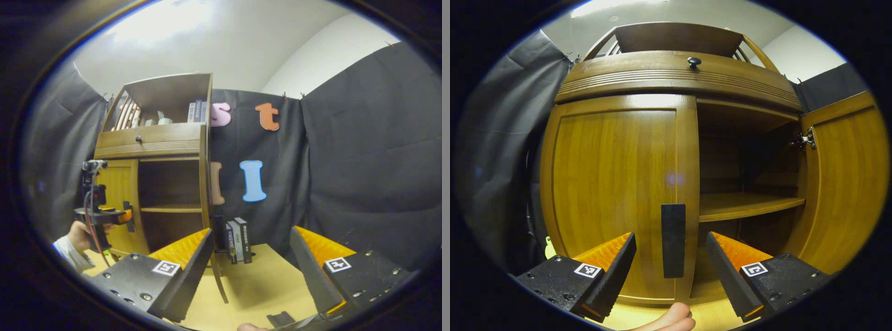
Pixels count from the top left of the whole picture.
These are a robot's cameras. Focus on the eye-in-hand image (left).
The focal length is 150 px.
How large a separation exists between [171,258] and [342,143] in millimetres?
1064

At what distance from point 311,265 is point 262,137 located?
1115 millimetres

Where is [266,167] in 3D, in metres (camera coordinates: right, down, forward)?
(0.333, 0.013, 1.047)

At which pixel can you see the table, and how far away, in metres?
(263, 280), 0.444 metres

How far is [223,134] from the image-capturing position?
1.07 metres

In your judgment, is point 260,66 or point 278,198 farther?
point 260,66

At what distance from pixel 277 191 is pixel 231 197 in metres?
0.34

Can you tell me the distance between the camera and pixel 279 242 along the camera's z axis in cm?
92.1

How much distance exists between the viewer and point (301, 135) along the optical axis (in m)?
1.07

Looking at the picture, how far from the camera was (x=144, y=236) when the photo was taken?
510 mm

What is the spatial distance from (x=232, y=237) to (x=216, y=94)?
1228 millimetres

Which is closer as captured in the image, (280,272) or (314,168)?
(280,272)

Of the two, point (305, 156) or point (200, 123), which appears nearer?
point (200, 123)

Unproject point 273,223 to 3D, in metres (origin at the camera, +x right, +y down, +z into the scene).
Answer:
(0.372, 0.482, 0.946)

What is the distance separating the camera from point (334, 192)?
0.74m

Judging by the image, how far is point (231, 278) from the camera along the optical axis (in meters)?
0.50

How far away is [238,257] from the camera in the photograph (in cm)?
65.4

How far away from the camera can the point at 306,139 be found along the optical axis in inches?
42.09
